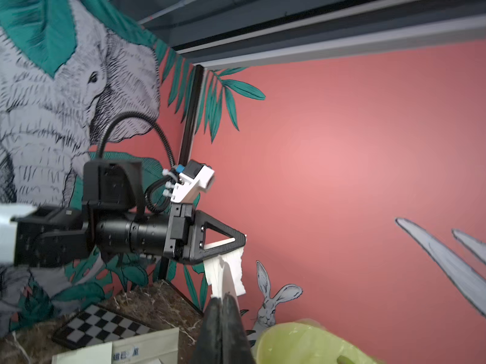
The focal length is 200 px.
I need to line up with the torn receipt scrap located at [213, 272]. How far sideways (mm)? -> I'd say 10 mm to the left.
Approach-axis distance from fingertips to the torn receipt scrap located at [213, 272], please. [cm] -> 13.8 cm along the approach axis.
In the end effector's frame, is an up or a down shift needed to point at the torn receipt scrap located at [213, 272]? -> The gripper should go down.
